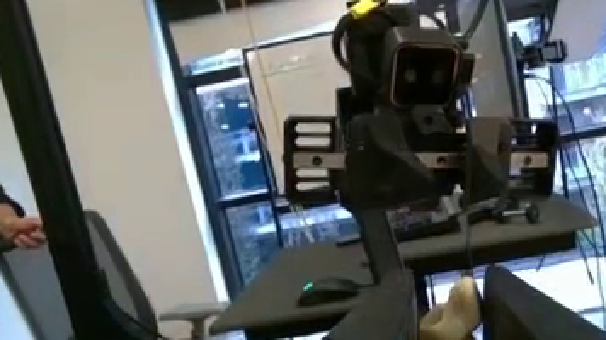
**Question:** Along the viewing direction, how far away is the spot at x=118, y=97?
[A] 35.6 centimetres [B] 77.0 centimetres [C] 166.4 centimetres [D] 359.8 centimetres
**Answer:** D

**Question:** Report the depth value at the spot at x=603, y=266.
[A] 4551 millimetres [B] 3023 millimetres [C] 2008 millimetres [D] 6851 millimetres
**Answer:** B

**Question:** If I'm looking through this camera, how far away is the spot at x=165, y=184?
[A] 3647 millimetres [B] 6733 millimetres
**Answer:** A

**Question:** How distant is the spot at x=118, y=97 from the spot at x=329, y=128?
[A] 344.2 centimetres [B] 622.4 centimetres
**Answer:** A

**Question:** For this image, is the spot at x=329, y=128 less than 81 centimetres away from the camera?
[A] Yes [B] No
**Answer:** A

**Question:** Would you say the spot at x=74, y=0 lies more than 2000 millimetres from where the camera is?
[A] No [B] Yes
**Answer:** B

